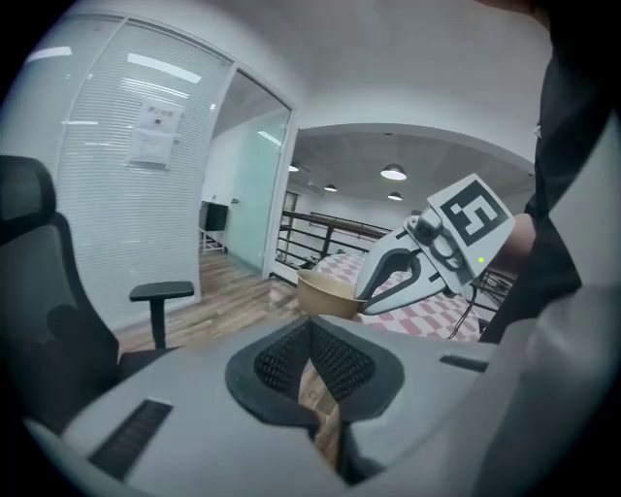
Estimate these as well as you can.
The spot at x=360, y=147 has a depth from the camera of 155.1 inches.
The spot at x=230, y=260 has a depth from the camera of 94.4 inches.
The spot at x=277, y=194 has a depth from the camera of 70.6 inches.
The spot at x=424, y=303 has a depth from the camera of 22.6 inches.
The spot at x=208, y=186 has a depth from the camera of 105.4 inches.
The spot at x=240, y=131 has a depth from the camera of 80.1 inches.
